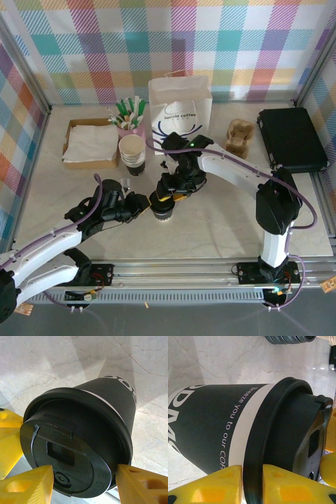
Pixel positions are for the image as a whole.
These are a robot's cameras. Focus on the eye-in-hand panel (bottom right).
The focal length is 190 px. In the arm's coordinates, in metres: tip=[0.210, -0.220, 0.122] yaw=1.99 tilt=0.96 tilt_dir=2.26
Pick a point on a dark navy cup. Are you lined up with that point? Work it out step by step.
Dark navy cup: at (208, 427)
Spot straight below the gripper: (222, 463)
Offset right in the image ≈ 0.009 m, ignoring height (the point only appears left of the landing spot because of the viewpoint)
Offset up in the image ≈ 0.015 m
Image right, in the arm's axes = (cos(yaw), sin(yaw)) = (cos(1.99), sin(1.99)) = (-0.407, 0.913)
Image up, in the arm's axes = (-sin(yaw), cos(yaw)) = (-0.913, -0.407)
Move = offset right * image right + offset up * image up = 0.009 * (-0.407, 0.913) + 0.015 * (-0.913, -0.407) = (-0.017, 0.002) m
Goal = tip + move = (0.210, -0.220) + (-0.017, 0.002) = (0.193, -0.218) m
Length of the move = sqrt((-0.017)^2 + 0.002^2) = 0.017 m
Lined up (within 0.02 m)? 0.017 < 0.02, so yes
